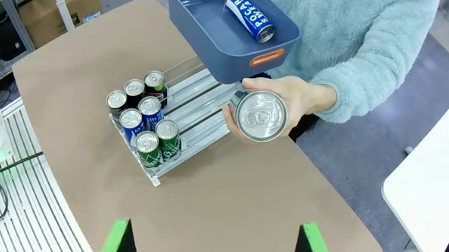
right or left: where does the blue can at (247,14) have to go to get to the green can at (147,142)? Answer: Left
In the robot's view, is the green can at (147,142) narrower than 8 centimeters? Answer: Yes
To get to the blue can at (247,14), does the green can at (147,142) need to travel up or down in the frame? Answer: Up
